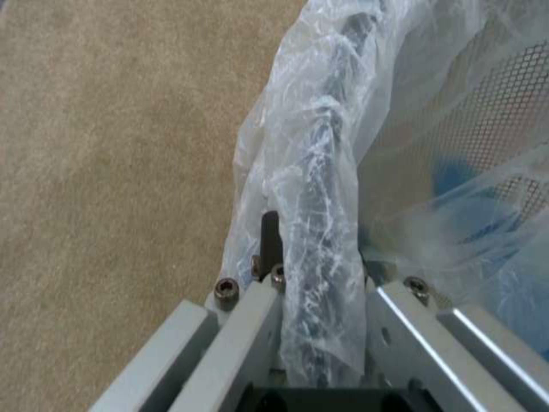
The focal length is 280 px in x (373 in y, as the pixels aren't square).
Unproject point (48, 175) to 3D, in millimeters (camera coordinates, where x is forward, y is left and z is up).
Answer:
(362, 297, 31)

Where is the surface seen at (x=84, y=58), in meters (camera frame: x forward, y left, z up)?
(0.412, 0.285, 0.167)

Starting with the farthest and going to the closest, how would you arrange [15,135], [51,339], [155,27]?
[155,27], [15,135], [51,339]

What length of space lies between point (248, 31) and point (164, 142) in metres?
0.215

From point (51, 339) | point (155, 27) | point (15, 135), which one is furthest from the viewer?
point (155, 27)

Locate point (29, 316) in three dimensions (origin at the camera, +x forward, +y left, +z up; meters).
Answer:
(0.320, 0.285, -0.096)

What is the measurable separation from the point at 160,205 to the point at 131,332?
126 millimetres

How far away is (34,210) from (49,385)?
0.160 meters

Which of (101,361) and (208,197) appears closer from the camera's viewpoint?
(101,361)

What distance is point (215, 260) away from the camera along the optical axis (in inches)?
14.98

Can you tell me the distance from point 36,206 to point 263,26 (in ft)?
1.317

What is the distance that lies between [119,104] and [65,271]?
188 millimetres

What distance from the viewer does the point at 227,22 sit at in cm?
48.6

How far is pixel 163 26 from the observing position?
45.6 cm

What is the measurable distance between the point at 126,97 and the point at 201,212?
17.5cm

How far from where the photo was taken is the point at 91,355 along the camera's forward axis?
0.323 meters

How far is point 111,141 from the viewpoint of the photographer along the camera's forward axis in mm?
391

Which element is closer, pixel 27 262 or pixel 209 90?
pixel 27 262

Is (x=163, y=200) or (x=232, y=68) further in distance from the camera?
(x=232, y=68)

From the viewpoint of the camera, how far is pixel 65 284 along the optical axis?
335 mm

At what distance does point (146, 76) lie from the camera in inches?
16.77

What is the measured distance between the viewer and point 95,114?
15.56 inches

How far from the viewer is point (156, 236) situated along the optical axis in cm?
37.1
